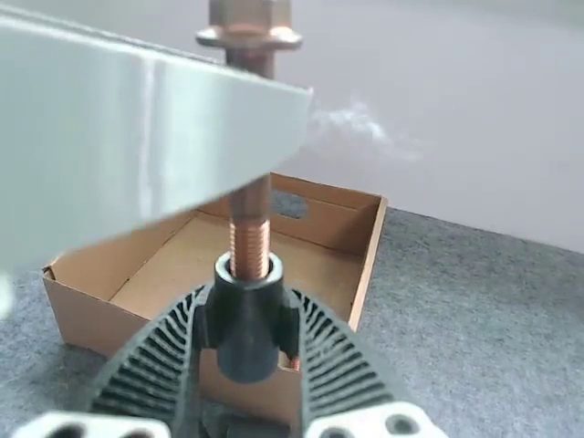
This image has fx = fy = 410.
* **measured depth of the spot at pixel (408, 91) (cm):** 40
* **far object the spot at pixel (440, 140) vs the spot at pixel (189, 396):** spot at pixel (440, 140)
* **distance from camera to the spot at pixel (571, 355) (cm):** 31
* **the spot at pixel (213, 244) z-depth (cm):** 39
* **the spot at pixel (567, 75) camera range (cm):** 35
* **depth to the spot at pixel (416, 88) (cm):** 39
